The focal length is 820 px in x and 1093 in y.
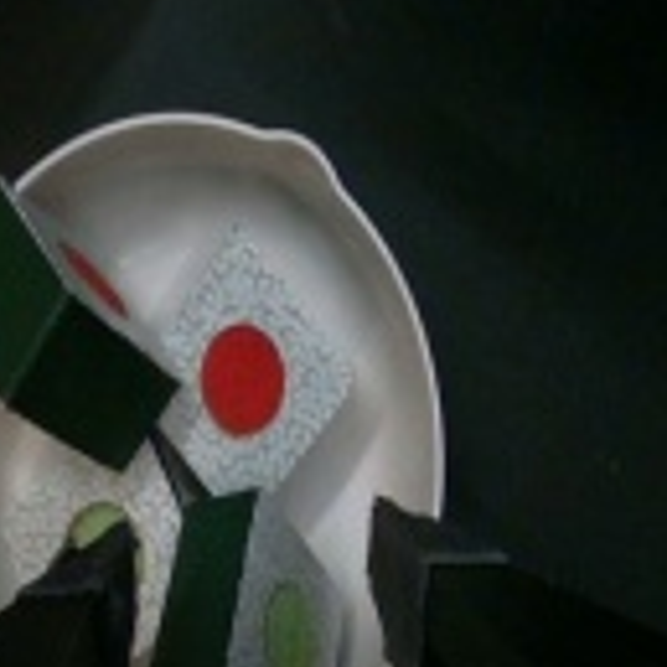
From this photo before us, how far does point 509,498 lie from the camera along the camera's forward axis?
19.5cm

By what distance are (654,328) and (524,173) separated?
0.040m

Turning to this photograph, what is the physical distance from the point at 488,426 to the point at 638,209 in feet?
0.164

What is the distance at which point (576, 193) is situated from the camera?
199 mm

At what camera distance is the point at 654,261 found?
0.200 metres

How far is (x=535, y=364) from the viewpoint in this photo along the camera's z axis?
0.197 meters

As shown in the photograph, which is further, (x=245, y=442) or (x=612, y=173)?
(x=612, y=173)

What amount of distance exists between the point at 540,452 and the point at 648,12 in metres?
0.079

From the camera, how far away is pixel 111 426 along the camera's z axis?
15.9 centimetres

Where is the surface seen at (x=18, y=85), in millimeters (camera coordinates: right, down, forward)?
(-75, -45, 191)

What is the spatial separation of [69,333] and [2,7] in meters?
0.083

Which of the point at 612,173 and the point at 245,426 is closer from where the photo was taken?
the point at 245,426

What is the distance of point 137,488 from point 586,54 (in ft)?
0.415

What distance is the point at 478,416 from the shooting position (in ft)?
0.641

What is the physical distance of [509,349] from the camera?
7.74 inches

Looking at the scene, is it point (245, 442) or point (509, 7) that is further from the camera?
point (509, 7)

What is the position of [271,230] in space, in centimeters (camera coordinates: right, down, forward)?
(-1.4, -1.7, 18.2)

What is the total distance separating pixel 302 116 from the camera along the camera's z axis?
19.6 centimetres

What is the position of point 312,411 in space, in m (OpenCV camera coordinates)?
(-0.005, 0.013, 0.176)

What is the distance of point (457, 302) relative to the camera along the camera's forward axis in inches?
7.73

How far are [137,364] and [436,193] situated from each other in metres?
0.079
